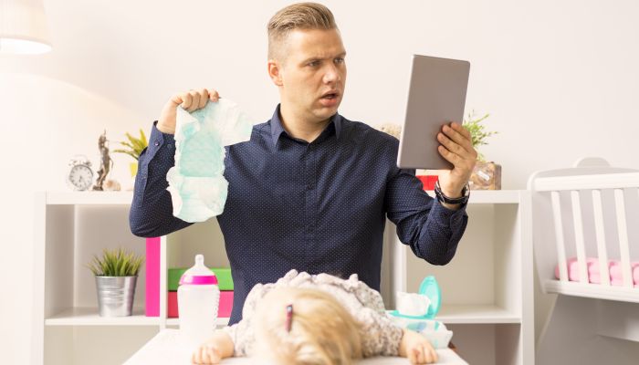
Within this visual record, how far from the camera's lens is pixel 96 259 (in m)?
2.71

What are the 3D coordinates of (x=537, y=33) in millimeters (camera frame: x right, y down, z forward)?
(830, -569, 2803)

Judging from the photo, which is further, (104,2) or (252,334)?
(104,2)

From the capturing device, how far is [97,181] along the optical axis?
2504mm

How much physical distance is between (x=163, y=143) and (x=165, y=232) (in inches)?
10.6

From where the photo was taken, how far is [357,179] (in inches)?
71.8

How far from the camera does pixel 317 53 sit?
1696 mm

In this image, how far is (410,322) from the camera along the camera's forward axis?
1.34m

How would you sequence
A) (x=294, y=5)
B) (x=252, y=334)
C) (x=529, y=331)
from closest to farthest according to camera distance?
(x=252, y=334) → (x=294, y=5) → (x=529, y=331)

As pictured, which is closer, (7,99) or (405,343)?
(405,343)

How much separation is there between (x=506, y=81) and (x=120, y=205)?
152 cm

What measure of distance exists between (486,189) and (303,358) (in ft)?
5.38

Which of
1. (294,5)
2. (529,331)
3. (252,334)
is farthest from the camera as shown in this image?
(529,331)

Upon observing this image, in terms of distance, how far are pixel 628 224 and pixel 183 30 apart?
1.76 metres

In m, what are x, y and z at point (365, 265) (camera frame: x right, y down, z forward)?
(0.11, 0.21, 1.82)

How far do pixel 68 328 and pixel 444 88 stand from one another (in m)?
1.83

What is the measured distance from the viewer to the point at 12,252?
8.83 feet

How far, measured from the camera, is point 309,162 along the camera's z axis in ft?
6.01

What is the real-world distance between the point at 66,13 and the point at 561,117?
6.21ft

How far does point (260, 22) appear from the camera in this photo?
2.75m

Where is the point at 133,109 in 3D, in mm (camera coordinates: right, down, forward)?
(-685, -271, 2713)

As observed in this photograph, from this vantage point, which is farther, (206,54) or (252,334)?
(206,54)

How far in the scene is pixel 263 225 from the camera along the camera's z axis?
1.79 metres
